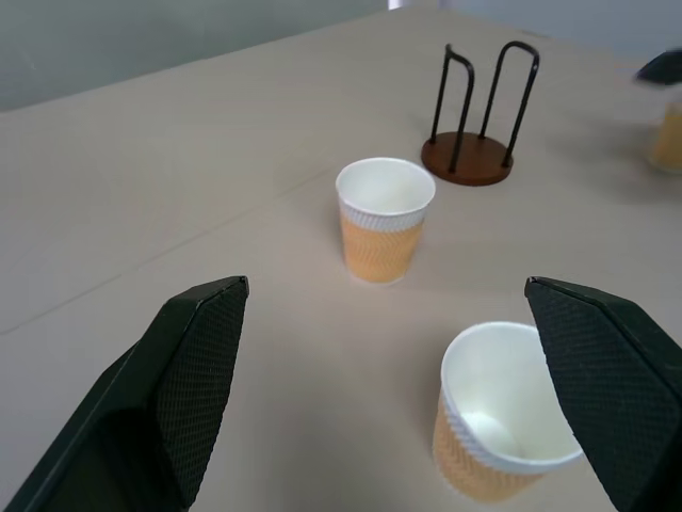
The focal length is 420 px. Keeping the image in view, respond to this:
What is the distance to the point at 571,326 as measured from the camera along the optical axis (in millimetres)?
84

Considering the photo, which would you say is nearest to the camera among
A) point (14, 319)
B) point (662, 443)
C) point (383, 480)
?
point (662, 443)

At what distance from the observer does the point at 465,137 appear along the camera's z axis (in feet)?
1.614

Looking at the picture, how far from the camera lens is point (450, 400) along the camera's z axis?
0.605ft

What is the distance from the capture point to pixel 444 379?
0.191 metres

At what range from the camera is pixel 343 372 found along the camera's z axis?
0.905 ft

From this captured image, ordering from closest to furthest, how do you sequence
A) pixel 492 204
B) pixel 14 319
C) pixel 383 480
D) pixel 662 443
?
pixel 662 443 → pixel 383 480 → pixel 14 319 → pixel 492 204

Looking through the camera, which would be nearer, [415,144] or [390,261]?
[390,261]

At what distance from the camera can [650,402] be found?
0.063 meters

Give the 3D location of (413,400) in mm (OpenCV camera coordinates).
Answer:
(45, 90, 260)

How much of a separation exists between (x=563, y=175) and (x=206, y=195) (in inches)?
15.04

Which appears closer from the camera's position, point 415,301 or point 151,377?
point 151,377

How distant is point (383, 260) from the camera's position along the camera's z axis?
30.8cm

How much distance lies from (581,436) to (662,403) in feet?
0.077

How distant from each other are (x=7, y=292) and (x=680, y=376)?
1.347ft

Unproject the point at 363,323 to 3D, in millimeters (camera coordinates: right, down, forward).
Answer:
(16, 50, 307)

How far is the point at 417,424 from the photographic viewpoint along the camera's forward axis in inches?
9.79

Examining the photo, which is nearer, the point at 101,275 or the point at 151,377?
the point at 151,377

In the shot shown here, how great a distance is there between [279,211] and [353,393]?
201mm

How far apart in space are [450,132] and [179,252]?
1.108 feet

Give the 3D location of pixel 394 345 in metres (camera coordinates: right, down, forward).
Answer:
(0.037, 0.063, 0.293)

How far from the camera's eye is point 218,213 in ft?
1.315

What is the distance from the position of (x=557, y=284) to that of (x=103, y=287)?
335 millimetres
